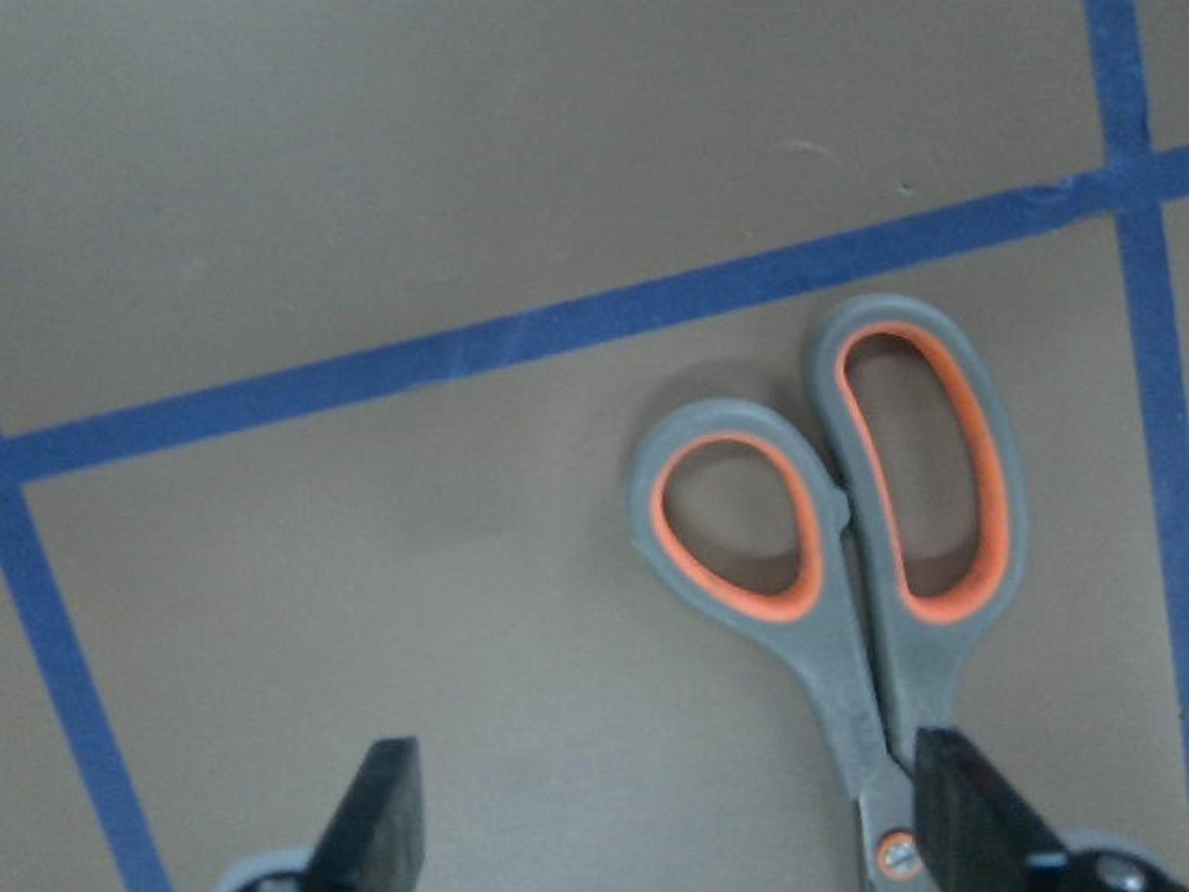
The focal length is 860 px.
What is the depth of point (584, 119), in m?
0.168
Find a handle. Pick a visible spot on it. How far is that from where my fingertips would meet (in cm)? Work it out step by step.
Where the fingertips would meet: at (662, 760), depth ≈ 16.0 cm
Handle: at (926, 636), depth ≈ 17.8 cm
Forward = object depth − fingertip depth = 17.8 − 16.0 = 1.8 cm
Right of the fingertips ≈ 5.6 cm
Down from the fingertips ≈ -1.9 cm
Distance = √(forward² + right² + down²) = √(1.8² + 5.6² + (-1.9)²) = 6.2 cm
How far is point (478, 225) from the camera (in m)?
0.171
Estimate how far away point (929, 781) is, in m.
0.141
